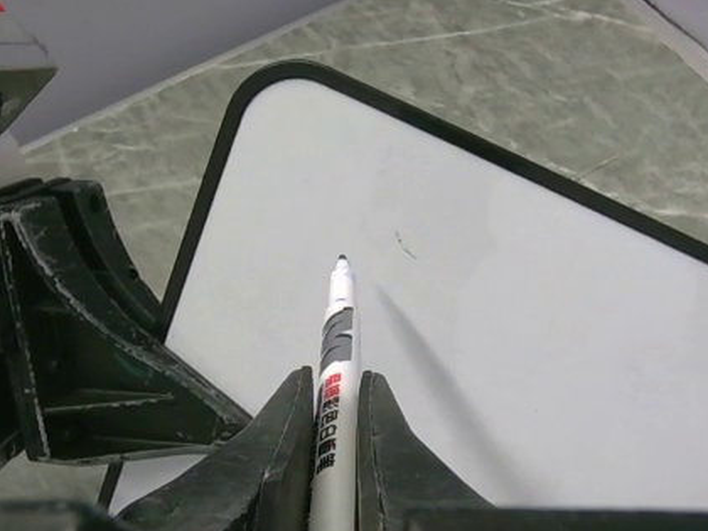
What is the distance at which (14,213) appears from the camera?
225 millimetres

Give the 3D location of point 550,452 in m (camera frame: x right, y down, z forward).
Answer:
(0.075, 0.072, 0.249)

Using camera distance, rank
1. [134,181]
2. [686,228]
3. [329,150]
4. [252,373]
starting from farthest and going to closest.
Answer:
[134,181], [686,228], [252,373], [329,150]

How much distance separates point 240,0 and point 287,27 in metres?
0.051

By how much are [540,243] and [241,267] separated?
10.9 cm

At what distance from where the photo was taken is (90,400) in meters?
0.250

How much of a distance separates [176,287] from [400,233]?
89 mm

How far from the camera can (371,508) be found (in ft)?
0.253

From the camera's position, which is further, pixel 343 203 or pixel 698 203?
pixel 698 203

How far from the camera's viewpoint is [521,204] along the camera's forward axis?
23.0 centimetres

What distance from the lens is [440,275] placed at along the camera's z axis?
9.44 inches

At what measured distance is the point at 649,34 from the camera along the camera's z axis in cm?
61.5

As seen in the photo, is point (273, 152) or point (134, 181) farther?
point (134, 181)

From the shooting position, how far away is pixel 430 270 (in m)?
0.240

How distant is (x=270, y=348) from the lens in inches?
10.07

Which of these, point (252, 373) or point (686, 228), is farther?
point (686, 228)

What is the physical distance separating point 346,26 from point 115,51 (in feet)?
0.711

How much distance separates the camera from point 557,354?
24.0cm

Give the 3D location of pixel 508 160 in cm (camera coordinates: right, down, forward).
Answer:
(5.2, -3.5, 22.6)

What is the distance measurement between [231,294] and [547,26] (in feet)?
1.634

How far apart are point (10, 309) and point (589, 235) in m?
0.202

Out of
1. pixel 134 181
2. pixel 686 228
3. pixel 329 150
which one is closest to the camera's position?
pixel 329 150

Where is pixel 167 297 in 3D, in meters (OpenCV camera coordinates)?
(-0.072, 0.013, 0.258)
